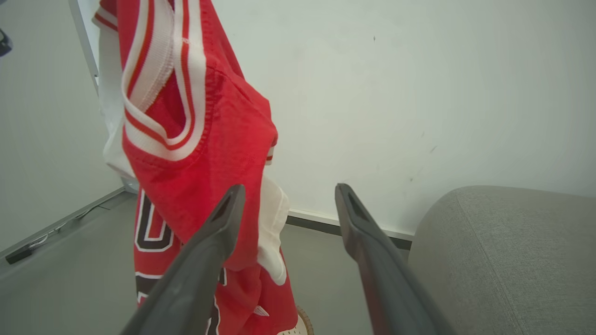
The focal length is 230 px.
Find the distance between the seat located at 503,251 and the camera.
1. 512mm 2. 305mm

2

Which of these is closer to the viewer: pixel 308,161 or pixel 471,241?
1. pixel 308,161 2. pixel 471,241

2

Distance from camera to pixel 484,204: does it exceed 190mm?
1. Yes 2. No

1

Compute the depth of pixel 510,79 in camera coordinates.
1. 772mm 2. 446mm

2

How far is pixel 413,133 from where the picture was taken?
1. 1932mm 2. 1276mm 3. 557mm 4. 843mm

3

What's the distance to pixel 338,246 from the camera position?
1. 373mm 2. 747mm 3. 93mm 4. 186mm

2

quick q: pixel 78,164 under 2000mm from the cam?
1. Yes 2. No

1

